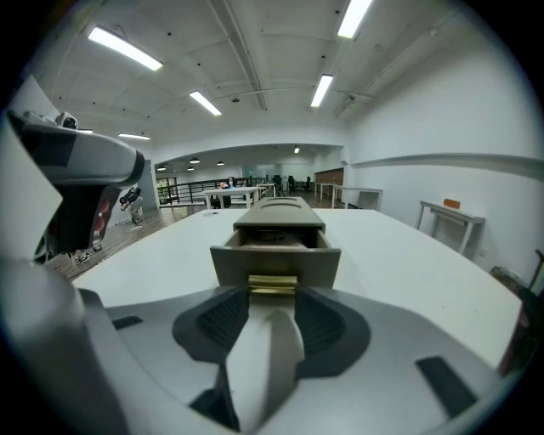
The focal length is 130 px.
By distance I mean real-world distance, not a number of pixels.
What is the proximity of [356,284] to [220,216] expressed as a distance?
0.441 m

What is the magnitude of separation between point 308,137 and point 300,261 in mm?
4778

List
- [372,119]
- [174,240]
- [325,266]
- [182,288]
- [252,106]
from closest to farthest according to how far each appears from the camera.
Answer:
1. [325,266]
2. [182,288]
3. [174,240]
4. [372,119]
5. [252,106]

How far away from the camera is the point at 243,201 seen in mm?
4705

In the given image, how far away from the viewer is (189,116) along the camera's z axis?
340.7cm

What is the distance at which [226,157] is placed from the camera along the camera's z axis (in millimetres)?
5081

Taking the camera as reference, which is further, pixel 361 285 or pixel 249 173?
pixel 249 173

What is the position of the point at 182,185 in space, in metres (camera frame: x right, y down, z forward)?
(-4.049, -1.569, 4.901)

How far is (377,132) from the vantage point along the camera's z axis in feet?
7.167

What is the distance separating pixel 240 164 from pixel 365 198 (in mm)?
4878

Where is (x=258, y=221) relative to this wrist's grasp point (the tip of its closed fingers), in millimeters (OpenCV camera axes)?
(-9, -53, 31)

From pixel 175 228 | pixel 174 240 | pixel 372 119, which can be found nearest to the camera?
pixel 174 240

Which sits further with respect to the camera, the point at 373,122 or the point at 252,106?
the point at 252,106

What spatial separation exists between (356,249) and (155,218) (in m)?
4.897

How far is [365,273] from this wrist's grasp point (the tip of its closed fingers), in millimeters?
149

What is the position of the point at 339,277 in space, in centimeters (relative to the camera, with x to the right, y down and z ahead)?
(9.0, 7.7, 15.5)

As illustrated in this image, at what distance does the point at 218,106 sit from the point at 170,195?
13.989ft

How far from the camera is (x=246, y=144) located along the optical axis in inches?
156.28

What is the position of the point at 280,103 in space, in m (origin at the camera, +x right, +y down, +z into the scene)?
(0.205, -3.703, 3.198)

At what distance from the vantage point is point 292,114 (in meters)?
3.565

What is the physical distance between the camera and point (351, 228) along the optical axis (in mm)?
317

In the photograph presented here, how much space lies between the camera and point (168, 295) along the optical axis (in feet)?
0.396

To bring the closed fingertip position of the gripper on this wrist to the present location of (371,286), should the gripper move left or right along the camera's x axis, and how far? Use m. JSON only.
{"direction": "right", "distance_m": 0.132}

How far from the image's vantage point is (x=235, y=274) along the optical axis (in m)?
0.105

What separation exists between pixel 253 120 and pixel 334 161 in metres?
3.627

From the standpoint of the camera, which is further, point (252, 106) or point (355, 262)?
point (252, 106)

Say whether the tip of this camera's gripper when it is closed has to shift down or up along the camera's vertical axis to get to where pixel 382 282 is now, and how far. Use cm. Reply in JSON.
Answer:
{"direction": "down", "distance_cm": 2.9}
